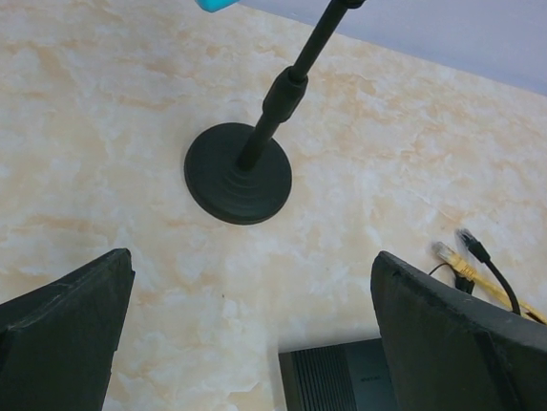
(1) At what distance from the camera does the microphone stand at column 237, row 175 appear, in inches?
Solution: 15.6
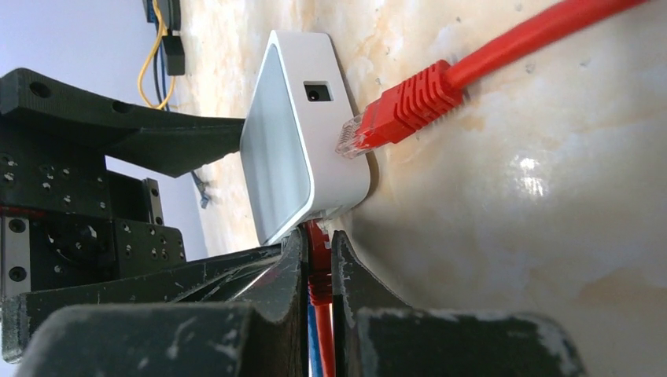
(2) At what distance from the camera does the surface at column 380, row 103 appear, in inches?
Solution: 4.0
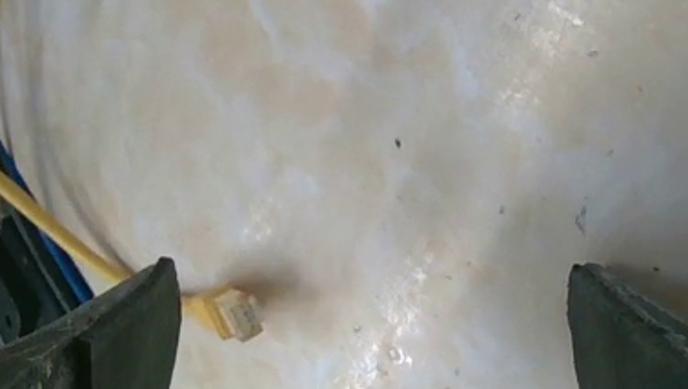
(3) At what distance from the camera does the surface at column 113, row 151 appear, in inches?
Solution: 11.2
